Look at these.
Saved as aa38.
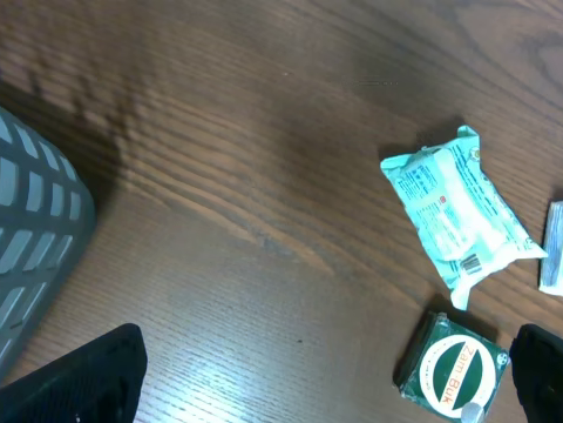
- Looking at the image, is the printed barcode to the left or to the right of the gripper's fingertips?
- Right.
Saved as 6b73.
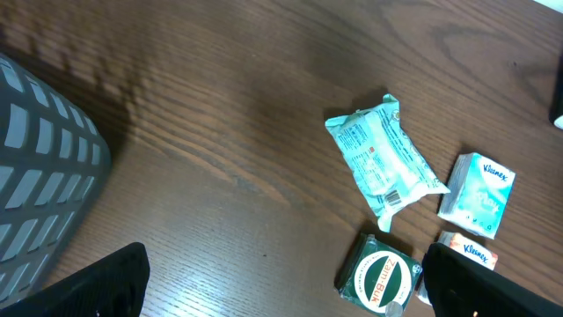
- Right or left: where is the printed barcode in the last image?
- Right.
